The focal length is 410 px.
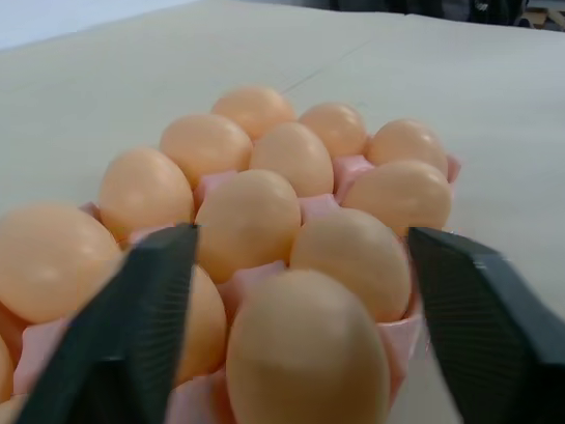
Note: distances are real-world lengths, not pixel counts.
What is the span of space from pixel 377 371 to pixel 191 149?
0.126m

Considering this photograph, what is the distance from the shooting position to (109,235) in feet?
0.455

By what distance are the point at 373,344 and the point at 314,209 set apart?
0.072 meters

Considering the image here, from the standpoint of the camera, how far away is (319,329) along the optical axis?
0.092 m

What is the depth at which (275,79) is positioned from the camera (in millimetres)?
409

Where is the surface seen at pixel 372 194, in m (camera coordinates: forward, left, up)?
(0.159, -0.035, 0.007)

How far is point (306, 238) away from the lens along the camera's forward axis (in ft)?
0.446

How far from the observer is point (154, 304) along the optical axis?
6.9 cm

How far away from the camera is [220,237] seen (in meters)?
0.137

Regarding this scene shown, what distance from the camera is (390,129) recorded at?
0.202m

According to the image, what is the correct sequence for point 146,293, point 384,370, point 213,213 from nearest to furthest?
1. point 146,293
2. point 384,370
3. point 213,213

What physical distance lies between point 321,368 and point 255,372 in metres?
0.015

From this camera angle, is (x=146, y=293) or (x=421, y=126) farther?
(x=421, y=126)

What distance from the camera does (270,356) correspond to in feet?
0.294

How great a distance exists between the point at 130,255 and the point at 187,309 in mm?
18

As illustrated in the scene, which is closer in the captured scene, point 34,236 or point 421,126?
point 34,236

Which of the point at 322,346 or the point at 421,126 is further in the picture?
the point at 421,126

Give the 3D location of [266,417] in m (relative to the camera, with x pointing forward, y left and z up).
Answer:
(0.086, 0.003, -0.044)

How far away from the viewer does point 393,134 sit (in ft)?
0.651

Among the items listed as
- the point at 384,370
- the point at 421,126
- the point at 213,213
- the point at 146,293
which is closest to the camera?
the point at 146,293

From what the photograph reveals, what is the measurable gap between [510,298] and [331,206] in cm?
10.1

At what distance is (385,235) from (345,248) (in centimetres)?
1.4

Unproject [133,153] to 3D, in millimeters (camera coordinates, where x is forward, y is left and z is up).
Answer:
(169, 62, 24)
